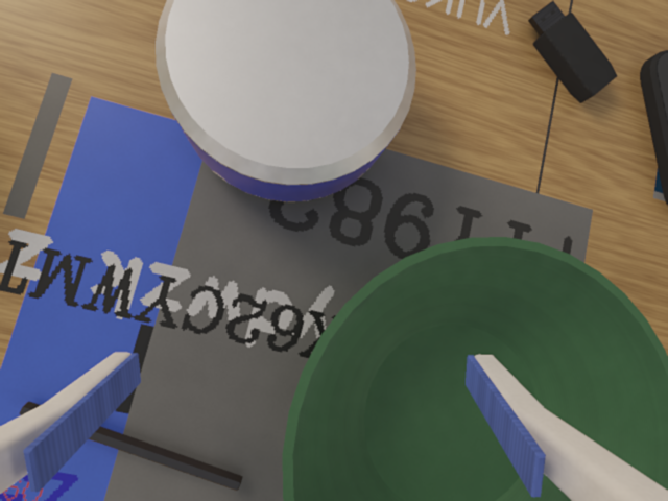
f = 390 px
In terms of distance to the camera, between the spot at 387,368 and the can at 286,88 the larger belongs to the spot at 387,368.
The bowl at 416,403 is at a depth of fifteen centimetres.
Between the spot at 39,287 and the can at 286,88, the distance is eleven centimetres.
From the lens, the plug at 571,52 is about seventeen centimetres away.
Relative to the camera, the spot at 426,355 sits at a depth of fifteen centimetres.
